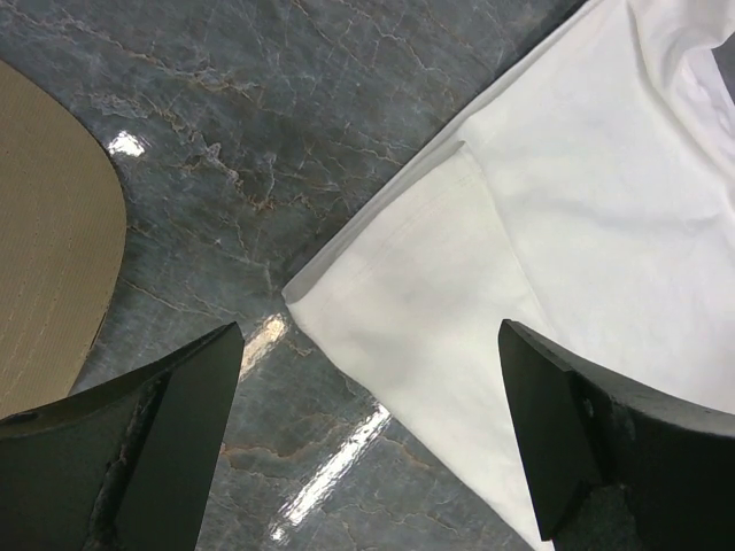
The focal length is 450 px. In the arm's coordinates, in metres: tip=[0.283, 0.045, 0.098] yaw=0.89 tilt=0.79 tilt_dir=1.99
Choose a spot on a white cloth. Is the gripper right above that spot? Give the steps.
White cloth: pixel (565, 211)
Where the gripper would land: (297, 283)
Error right in the picture ≈ 0.179 m
Error up in the picture ≈ 0.032 m
Picture right, in the arm's axes = (cos(yaw), sin(yaw)) = (cos(0.89), sin(0.89)) = (0.629, 0.777)
Picture up, in the arm's axes = (-sin(yaw), cos(yaw)) = (-0.777, 0.629)
Move = error right * picture right + error up * picture up = 0.179 * (0.629, 0.777) + 0.032 * (-0.777, 0.629) = (0.088, 0.159) m
New position = tip + move = (0.283, 0.045) + (0.088, 0.159) = (0.371, 0.204) m
Distance to move = sqrt(0.088^2 + 0.159^2) = 0.182 m
Lined up (within 0.02 m)? 0.182 >= 0.02, so no
